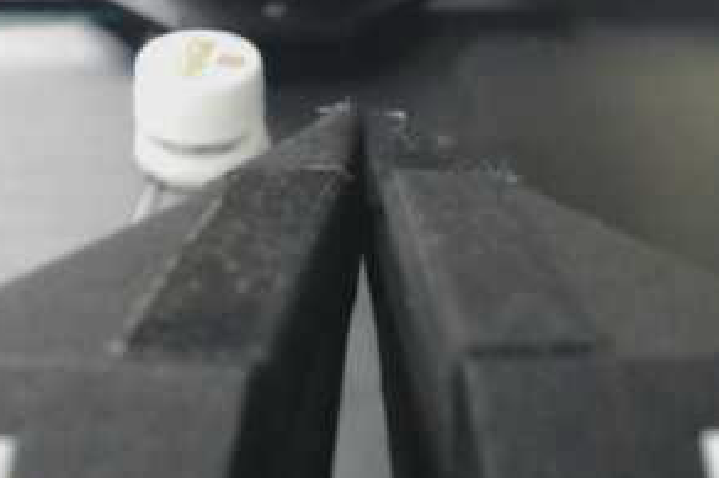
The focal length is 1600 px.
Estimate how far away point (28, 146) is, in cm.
69.3
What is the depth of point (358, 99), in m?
0.716
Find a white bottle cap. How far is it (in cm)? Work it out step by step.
Location: (198, 77)
Opposite edges: (136, 111), (264, 106)
Span in the image = sqrt((264 - 136)^2 + (111 - 106)^2) = 128 px
True span ≈ 3.1 cm
Depth = focal length * true span / span in the image = 1600 * 3.1 / 128 = 38.8 cm
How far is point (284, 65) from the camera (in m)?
0.740
